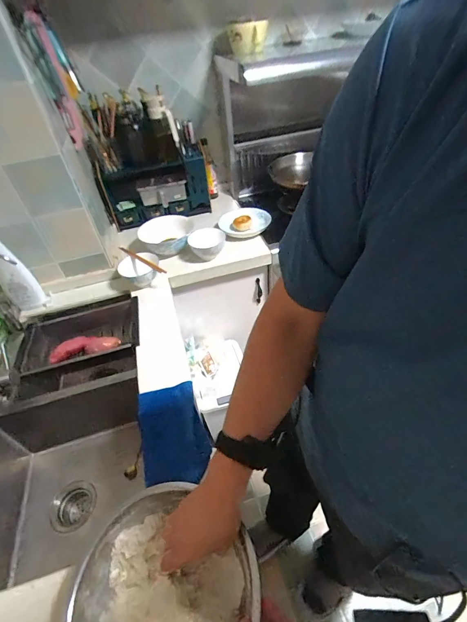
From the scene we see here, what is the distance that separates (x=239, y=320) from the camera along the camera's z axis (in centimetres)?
130.9

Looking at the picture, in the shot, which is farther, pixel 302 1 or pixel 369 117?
pixel 302 1

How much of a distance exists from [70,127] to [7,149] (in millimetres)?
177

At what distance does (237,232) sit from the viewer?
1.163m

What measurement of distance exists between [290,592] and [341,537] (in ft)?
0.797

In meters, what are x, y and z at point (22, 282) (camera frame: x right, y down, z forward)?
(-0.635, -0.085, 0.944)

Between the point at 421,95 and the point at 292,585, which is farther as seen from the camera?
the point at 292,585

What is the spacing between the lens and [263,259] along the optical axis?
1.103 meters

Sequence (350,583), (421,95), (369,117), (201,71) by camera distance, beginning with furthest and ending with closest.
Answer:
(201,71) → (350,583) → (369,117) → (421,95)

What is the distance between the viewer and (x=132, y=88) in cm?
110.9

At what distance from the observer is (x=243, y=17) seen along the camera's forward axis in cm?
97.3

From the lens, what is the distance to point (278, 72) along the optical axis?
0.918 meters

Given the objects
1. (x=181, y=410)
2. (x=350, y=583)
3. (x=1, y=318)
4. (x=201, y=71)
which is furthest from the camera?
(x=201, y=71)

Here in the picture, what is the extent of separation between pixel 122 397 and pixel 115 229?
0.660 m

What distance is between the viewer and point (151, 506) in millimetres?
515

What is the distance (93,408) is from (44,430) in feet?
0.437

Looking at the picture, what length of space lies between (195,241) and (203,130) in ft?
1.896

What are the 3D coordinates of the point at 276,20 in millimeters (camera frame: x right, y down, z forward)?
(147, -980, 1060)

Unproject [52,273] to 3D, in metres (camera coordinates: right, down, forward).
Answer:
(-0.580, -0.121, 1.005)

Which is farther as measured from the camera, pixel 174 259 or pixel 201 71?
pixel 201 71

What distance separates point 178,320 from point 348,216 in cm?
96.0

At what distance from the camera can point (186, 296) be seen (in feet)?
3.683

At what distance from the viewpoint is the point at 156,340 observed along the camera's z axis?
1.170 m
